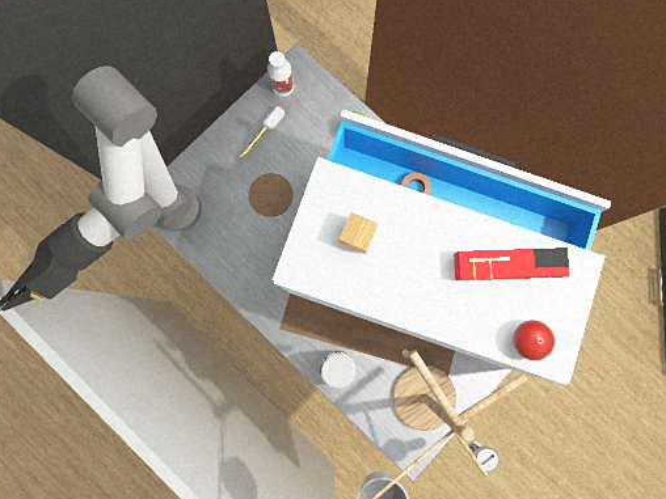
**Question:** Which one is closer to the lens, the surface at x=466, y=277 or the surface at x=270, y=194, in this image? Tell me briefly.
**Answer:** The nearer one is the surface at x=466, y=277.

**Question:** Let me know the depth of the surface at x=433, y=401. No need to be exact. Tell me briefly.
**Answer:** It's roughly 1040 millimetres from the lens.

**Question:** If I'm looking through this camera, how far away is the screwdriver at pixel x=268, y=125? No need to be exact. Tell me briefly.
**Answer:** It's about 1222 millimetres away.

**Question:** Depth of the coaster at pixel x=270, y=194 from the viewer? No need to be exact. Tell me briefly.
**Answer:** It's about 1225 millimetres away.

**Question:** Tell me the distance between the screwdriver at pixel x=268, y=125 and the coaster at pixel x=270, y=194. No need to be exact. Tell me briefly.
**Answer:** Roughly 145 millimetres.

